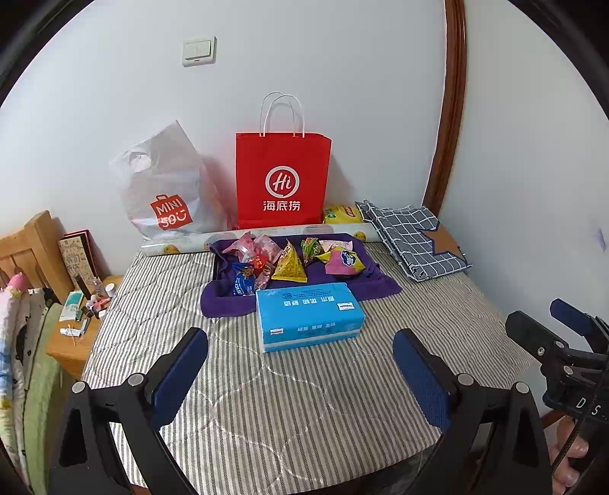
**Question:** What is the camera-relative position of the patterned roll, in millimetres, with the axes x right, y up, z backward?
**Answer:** (93, 88, -609)

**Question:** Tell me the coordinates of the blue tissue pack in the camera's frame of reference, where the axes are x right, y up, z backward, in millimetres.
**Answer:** (14, -74, -328)

